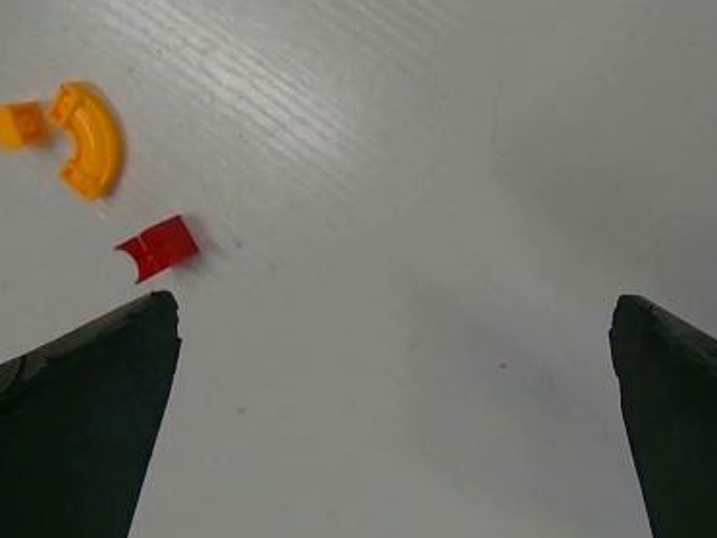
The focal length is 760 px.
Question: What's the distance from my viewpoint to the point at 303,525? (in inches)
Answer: 12.4 inches.

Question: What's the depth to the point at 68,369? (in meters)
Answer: 0.110 meters.

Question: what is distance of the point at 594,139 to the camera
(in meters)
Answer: 0.237 meters.

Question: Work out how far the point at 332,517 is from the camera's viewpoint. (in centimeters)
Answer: 31.1 centimeters.

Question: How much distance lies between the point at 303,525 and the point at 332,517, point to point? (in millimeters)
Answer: 14 millimeters.

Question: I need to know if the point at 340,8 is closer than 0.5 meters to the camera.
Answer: Yes.

